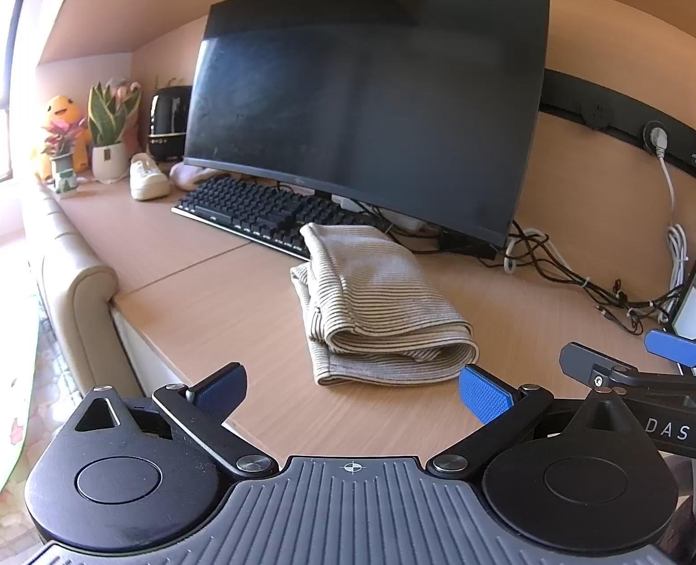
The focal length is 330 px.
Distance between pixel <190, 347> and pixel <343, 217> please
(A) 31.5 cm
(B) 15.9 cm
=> (A) 31.5 cm
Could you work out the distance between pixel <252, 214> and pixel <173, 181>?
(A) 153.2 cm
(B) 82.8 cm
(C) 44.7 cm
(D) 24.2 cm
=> (C) 44.7 cm
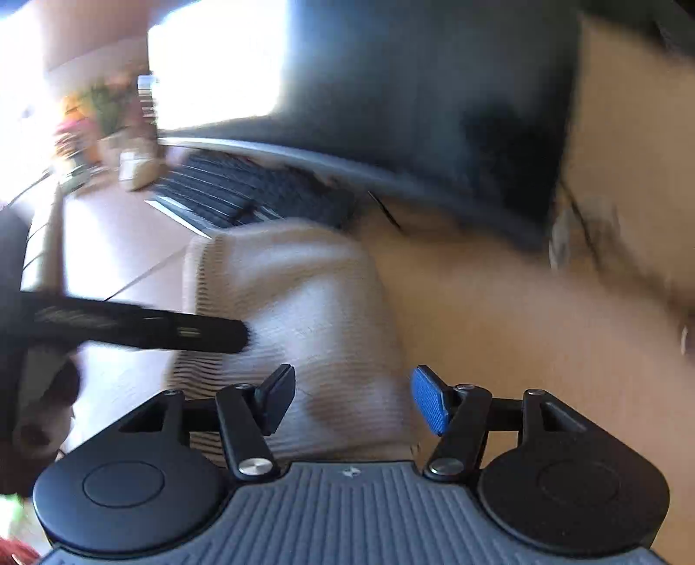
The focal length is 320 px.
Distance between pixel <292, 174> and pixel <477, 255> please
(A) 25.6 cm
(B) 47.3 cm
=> (A) 25.6 cm
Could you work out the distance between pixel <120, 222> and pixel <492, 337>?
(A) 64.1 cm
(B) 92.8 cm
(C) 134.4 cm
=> (A) 64.1 cm
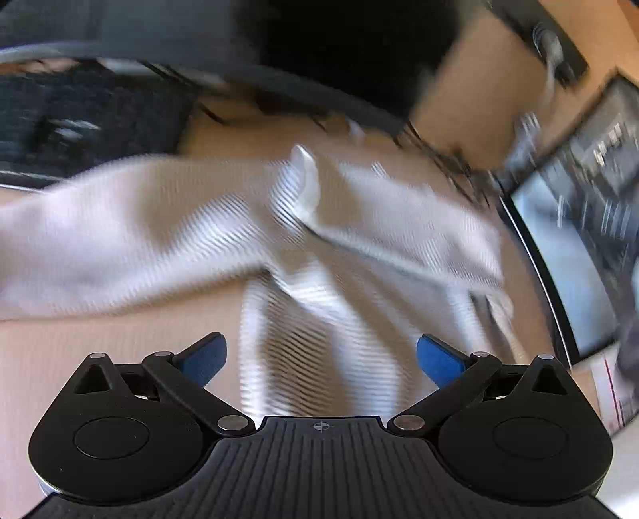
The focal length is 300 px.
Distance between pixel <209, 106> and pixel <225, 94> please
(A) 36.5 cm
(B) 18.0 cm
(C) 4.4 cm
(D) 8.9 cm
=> (C) 4.4 cm
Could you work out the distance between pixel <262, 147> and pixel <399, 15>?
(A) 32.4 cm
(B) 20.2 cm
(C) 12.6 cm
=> (B) 20.2 cm
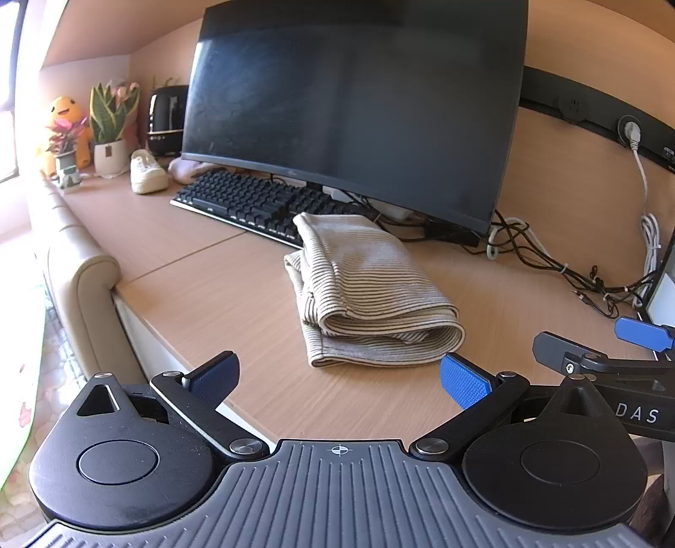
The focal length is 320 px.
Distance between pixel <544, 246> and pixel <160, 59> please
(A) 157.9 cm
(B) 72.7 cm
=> (A) 157.9 cm
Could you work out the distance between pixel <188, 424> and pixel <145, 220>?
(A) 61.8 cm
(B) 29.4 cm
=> (A) 61.8 cm
